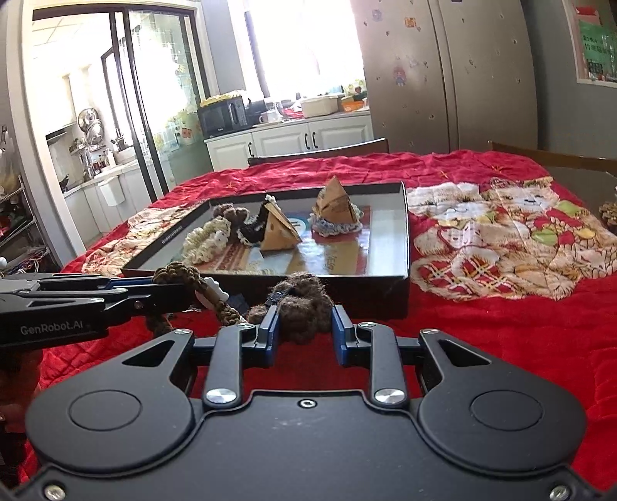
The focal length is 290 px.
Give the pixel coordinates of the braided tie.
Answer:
[177, 271]

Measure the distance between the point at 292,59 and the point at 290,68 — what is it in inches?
3.25

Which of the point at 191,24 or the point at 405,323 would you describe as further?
the point at 191,24

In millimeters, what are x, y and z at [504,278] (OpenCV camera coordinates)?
(182, 32, 219)

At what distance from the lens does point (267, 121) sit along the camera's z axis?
2.02 m

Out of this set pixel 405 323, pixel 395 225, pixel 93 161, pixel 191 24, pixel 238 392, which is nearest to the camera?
pixel 238 392

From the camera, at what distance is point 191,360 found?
7.9 cm

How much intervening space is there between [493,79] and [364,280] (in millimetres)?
1440

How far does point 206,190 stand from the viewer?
0.66 m

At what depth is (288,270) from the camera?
0.977 ft

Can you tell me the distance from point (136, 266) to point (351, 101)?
6.104 ft

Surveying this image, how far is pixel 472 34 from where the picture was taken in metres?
0.93

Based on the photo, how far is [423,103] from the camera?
1211 mm

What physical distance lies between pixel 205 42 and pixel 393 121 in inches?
76.77

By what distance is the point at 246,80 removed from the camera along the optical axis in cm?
213.7

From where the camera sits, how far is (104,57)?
98.78 inches

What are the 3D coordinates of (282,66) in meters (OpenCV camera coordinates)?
(-0.207, -1.501, 2.114)

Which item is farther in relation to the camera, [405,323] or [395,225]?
[395,225]
